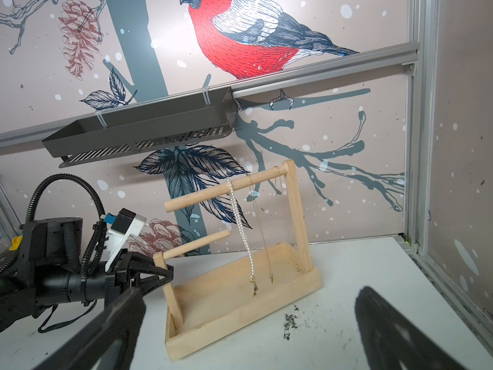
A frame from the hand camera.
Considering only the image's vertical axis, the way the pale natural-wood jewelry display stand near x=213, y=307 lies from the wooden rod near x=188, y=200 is down.
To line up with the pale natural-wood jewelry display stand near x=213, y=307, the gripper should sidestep left.
